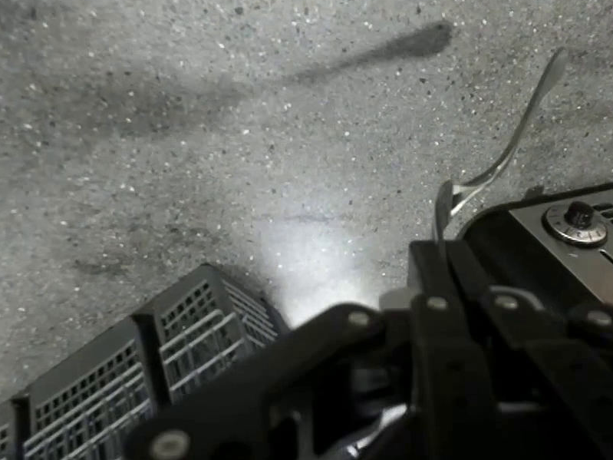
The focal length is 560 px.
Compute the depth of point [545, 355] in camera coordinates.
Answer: approx. 99 millimeters
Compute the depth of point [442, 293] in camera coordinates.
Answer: approx. 132 millimeters
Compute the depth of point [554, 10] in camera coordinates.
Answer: approx. 361 millimeters
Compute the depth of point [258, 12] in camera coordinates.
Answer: approx. 292 millimeters
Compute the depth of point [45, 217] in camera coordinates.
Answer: approx. 322 millimeters
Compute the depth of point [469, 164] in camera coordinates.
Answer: approx. 428 millimeters
